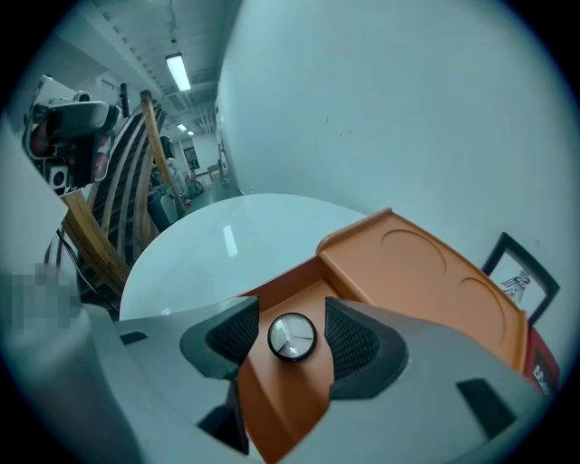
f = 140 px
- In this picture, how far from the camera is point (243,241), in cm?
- About 28.1 centimetres.
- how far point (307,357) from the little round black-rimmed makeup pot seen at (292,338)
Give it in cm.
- That's roughly 2.8 centimetres.
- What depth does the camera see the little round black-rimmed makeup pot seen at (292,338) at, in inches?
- 4.6 inches.
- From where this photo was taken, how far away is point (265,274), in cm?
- The camera is 21.2 centimetres from point (265,274).
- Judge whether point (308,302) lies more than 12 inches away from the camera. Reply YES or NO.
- NO
